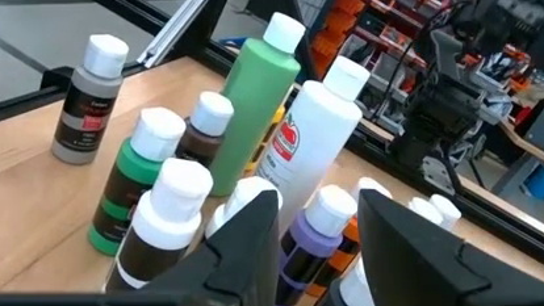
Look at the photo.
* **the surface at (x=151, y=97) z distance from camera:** 0.48 m
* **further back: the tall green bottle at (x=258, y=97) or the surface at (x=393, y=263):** the tall green bottle at (x=258, y=97)
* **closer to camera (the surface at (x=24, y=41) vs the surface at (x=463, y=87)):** the surface at (x=463, y=87)
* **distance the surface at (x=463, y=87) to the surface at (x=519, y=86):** 1.76 m
